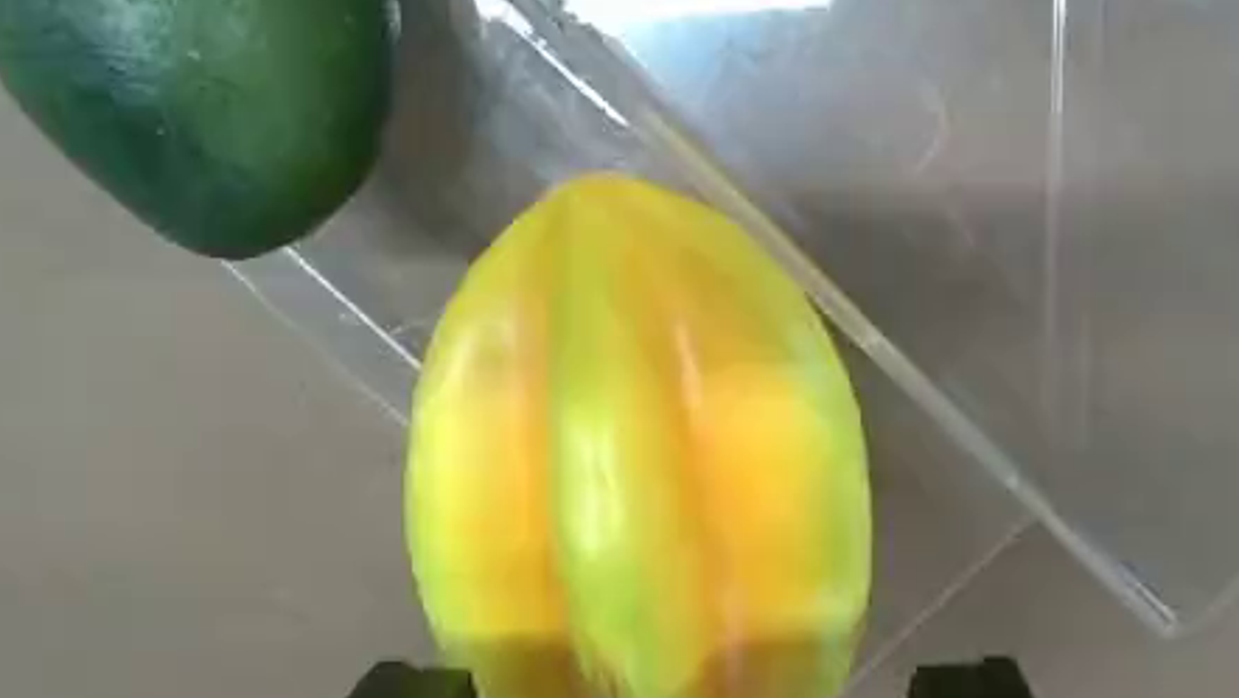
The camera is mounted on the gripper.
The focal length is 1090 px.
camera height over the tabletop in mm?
234

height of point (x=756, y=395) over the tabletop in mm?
81

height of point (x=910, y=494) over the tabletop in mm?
0

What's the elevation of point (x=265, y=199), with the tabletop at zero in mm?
74

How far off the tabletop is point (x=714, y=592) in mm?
88

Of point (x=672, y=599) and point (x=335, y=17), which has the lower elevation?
point (x=335, y=17)

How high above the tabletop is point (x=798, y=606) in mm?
81

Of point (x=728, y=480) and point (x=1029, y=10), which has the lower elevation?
point (x=1029, y=10)

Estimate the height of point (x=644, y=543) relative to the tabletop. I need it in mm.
96

